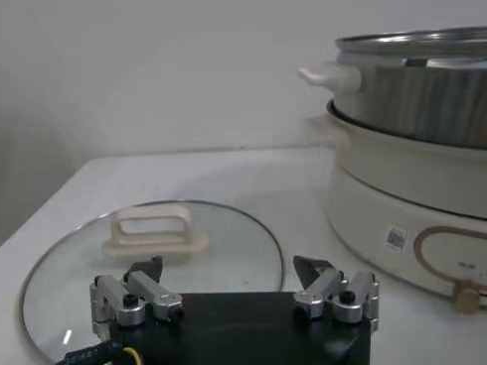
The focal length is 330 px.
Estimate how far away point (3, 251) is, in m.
0.417
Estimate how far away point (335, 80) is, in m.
0.305
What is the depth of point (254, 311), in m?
0.149
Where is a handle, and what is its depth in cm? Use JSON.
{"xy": [338, 76], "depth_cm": 30.4}
